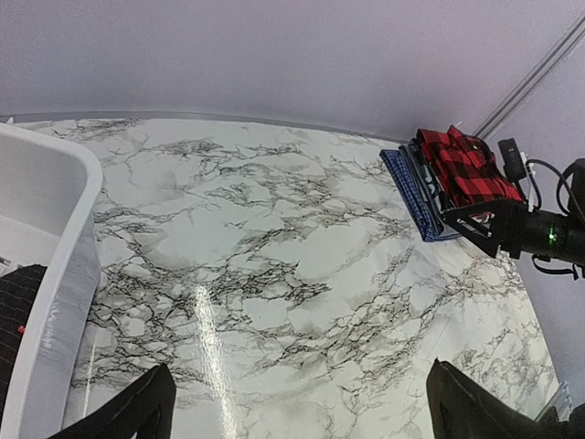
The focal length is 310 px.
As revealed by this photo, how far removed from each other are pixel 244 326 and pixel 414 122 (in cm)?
60.2

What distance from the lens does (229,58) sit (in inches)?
17.19

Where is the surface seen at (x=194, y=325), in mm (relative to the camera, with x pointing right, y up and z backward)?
(-118, -113, -324)

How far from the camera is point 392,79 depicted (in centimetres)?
55.2

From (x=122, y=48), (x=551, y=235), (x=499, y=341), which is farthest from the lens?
(x=499, y=341)

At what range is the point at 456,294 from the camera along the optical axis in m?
0.51

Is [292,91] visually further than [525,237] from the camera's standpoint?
Yes

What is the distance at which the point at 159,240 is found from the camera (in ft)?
1.18

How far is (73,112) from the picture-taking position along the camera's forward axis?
1.306 ft

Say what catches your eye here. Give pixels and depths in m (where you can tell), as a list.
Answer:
- red check shirt (462,165): 0.520 m
- dark cloth (16,306)

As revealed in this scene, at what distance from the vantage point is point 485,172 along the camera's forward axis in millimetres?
544

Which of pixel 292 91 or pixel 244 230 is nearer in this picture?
pixel 244 230

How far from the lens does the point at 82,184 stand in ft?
0.67

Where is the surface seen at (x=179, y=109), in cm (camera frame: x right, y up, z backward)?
(-21.0, 20.6, -49.3)

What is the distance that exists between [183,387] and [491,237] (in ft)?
1.23

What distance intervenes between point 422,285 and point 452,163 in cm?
22.9

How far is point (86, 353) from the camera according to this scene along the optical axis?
0.26 meters

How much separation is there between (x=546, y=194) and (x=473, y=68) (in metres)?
0.37
